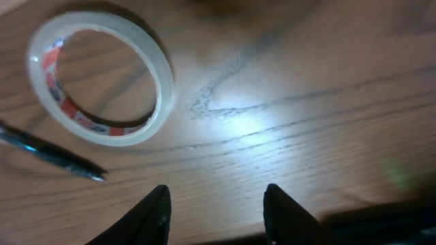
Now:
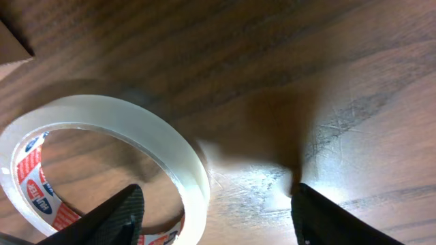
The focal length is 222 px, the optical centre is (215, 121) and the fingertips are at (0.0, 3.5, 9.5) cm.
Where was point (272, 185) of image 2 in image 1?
[213, 89]
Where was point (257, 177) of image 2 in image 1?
[204, 83]
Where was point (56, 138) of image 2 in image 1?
[71, 43]
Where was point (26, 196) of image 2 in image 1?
[46, 82]
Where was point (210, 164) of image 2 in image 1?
[177, 73]
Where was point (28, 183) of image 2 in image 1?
[48, 74]
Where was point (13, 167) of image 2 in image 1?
[42, 57]
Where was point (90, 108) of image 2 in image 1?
[104, 18]
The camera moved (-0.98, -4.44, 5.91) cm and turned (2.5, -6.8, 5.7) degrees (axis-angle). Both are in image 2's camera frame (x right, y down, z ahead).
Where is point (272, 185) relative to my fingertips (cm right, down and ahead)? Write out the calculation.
Match in image 1: (213, 89)
Lens distortion: small
Corrected for the turn = (213, 89) rotated by (-2.5, 6.8, -5.7) degrees = (237, 98)
Parallax in y = 98 − 185 = -87 px
Pixels from centre = 98 − 121 = -23 px
Depth = (focal length × move down − pixels from centre × move ahead) / parallax = (222 × (-4.44) − (-23) × 5.91) / (-87) = (-985.68 − (-135.93)) / (-87) = -849.75 / (-87) = 9.8 cm
Right of the camera = (x − centre x) × depth / focal length = (272 − 215) × 9.8 / 222 = 2.5 cm
Down from the camera = (y − centre y) × depth / focal length = (185 − 121) × 9.8 / 222 = 2.8 cm
Offset = (right, down, depth) − fingertips = (2.5, 2.8, 9.8) − (0.0, 3.5, 9.5) = (2.5, -0.7, 0.3) cm
Between the fingers? maybe
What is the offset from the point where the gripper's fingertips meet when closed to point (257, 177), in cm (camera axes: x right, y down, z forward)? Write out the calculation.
Match in image 1: (204, 83)
Lens distortion: small
Corrected for the turn = (204, 83) rotated by (-2.5, 6.8, -5.7) degrees = (227, 93)
Parallax in y = 93 − 177 = -84 px
Pixels from centre = 93 − 121 = -28 px
Depth = (focal length × move down − pixels from centre × move ahead) / parallax = (222 × (-4.44) − (-28) × 5.91) / (-84) = (-985.68 − (-165.48)) / (-84) = -820.2 / (-84) = 9.8 cm
Right of the camera = (x − centre x) × depth / focal length = (257 − 215) × 9.8 / 222 = 1.9 cm
Down from the camera = (y − centre y) × depth / focal length = (177 − 121) × 9.8 / 222 = 2.5 cm
Offset = (right, down, depth) − fingertips = (1.9, 2.5, 9.8) − (0.0, 3.5, 9.5) = (1.9, -1.0, 0.3) cm
Between the fingers? maybe
